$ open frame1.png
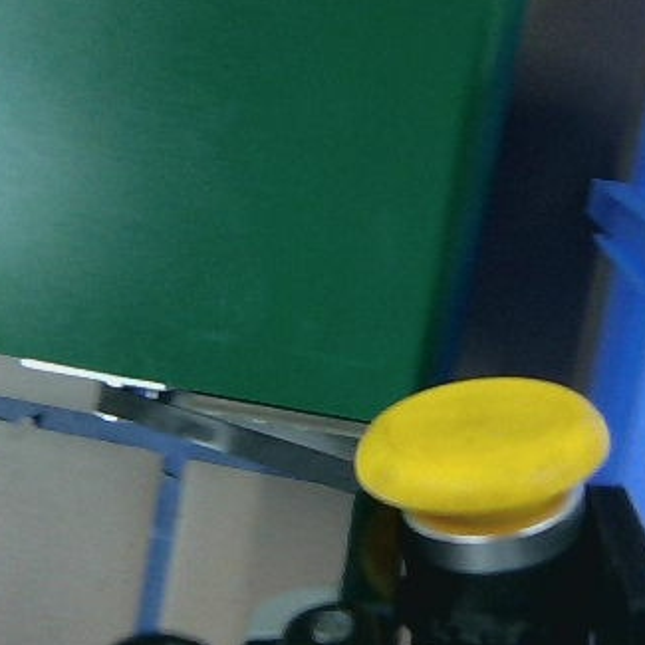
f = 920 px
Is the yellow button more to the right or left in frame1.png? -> right
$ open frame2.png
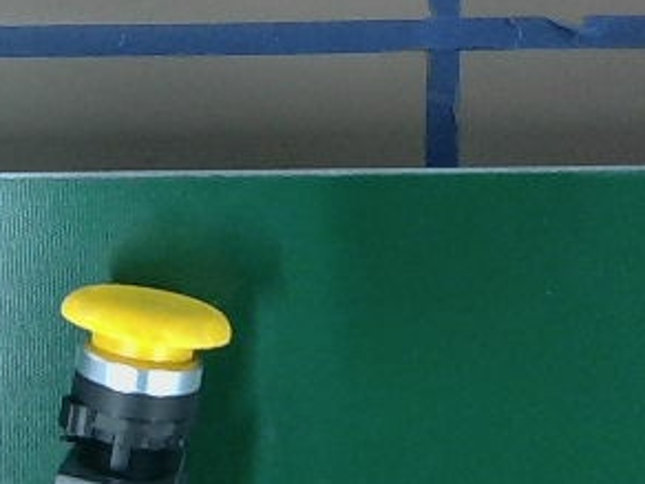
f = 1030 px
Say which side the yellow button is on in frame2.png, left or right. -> left
